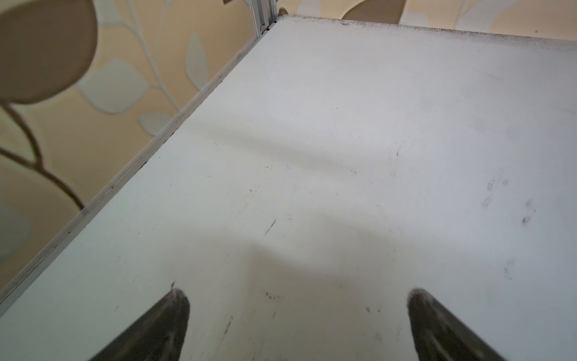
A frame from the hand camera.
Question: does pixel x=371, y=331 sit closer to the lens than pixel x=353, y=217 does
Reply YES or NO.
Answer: YES.

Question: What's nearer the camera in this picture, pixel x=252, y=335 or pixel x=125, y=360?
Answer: Pixel x=125, y=360, by the look of it.

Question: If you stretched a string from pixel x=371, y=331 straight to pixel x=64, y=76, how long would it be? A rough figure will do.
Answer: I get 314 millimetres.

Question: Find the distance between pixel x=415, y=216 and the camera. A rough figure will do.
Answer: Maybe 161 millimetres.

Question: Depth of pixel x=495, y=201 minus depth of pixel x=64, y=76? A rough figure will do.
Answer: My estimate is -51 millimetres.

